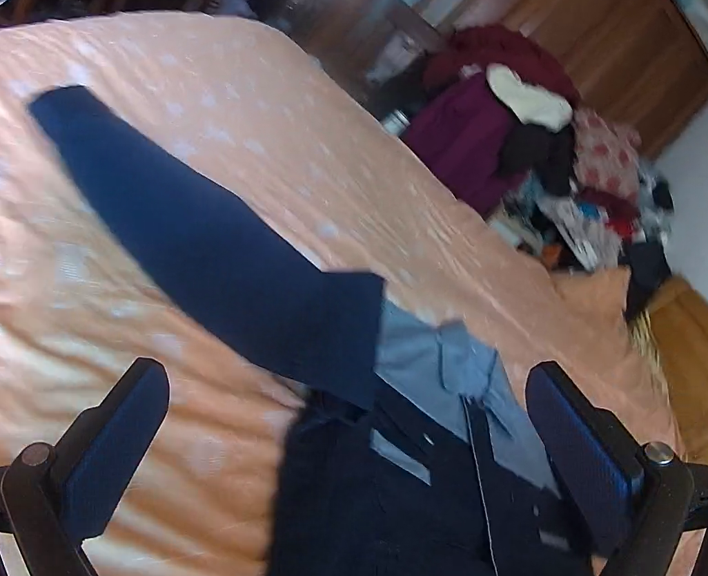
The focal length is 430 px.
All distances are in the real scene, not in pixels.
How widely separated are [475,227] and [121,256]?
3.320 feet

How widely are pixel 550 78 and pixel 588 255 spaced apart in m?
0.777

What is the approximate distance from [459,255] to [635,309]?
126.8 cm

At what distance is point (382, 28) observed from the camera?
5.959 feet

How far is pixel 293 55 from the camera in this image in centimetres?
100.2

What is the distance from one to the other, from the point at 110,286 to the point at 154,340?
4.8 cm

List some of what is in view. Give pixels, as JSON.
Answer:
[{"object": "navy trousers", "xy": [214, 251]}]

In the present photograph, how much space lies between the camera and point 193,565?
0.598 ft

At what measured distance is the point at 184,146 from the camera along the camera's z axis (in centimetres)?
43.8

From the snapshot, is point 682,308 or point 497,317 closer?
point 497,317

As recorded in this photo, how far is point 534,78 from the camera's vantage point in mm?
1496

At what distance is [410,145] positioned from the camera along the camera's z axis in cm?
162.7

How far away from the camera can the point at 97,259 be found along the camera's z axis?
0.258 metres

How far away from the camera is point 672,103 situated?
184.5 centimetres

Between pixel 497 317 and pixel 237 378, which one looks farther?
pixel 497 317

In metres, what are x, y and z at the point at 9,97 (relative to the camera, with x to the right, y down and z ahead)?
(-0.301, -0.154, 0.249)

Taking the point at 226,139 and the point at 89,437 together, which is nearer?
the point at 89,437

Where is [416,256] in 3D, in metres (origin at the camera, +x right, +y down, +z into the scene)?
(0.102, -0.051, 0.689)
